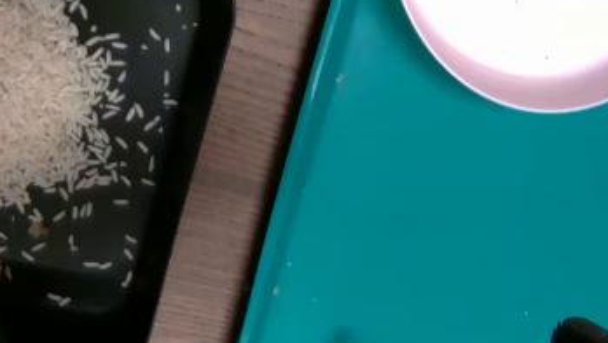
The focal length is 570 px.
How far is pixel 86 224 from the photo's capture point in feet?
0.86

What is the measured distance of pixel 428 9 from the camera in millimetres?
269

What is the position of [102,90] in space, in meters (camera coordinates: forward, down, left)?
(0.247, -0.036, 0.090)

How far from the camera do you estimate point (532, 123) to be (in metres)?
0.31

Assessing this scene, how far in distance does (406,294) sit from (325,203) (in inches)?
2.87

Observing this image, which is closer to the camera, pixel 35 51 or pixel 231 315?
pixel 35 51

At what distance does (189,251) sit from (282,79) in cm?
9.6

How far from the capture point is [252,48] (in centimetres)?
26.2

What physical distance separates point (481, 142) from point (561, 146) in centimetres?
4.9

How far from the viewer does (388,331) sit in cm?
32.0

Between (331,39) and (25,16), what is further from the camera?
(331,39)

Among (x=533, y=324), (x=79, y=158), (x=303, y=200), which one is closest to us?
(x=79, y=158)

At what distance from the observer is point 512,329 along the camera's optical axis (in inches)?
13.46

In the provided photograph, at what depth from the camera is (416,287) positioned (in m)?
0.32

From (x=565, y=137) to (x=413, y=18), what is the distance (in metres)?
0.12

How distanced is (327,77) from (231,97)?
0.05m

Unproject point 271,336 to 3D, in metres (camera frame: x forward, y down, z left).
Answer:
(0.303, 0.086, 0.017)

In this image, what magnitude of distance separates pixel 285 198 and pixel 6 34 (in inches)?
5.67

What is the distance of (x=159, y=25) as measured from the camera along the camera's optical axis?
0.808 feet

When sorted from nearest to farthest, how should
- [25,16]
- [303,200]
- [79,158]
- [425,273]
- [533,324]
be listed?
[25,16] → [79,158] → [303,200] → [425,273] → [533,324]

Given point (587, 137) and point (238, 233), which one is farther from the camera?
point (587, 137)

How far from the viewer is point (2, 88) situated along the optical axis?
23.5 centimetres

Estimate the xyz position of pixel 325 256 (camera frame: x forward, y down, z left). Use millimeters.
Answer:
(298, 44, -11)
